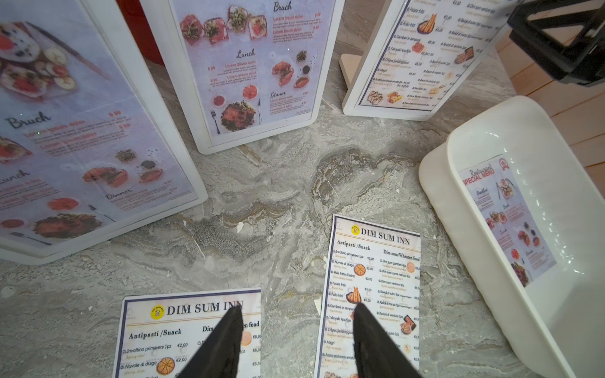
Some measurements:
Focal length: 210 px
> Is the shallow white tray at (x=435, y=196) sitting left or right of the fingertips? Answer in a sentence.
The side of the gripper that the shallow white tray at (x=435, y=196) is on is the right.
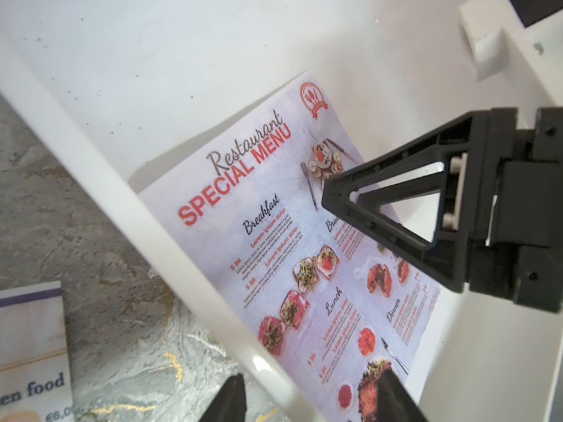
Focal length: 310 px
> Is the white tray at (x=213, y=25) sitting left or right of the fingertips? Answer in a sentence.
The side of the gripper that the white tray at (x=213, y=25) is on is the left.
